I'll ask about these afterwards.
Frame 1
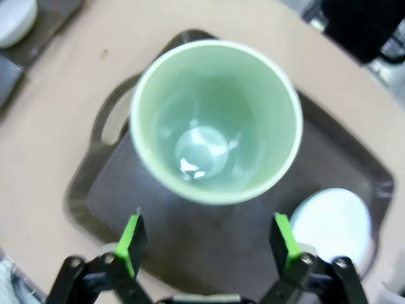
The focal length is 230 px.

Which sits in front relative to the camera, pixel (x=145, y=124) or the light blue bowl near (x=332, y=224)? pixel (x=145, y=124)
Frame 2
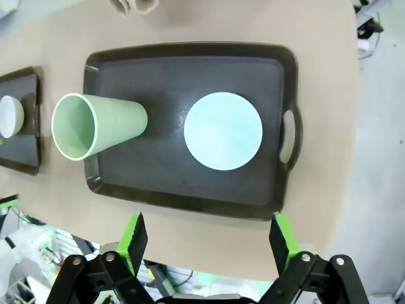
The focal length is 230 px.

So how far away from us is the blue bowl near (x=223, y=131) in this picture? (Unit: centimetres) 32.8
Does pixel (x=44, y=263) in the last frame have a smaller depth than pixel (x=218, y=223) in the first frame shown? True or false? false
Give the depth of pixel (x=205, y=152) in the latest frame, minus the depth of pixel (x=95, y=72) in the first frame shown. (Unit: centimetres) 6.5
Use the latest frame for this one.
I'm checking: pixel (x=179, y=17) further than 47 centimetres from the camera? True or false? false
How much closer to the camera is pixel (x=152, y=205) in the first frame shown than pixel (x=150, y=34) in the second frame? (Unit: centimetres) 11.1
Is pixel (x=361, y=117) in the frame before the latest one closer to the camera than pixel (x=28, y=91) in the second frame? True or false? true
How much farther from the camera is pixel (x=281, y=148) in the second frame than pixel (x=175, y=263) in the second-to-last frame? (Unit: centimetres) 10.4
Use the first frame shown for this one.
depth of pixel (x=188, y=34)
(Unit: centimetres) 26.1
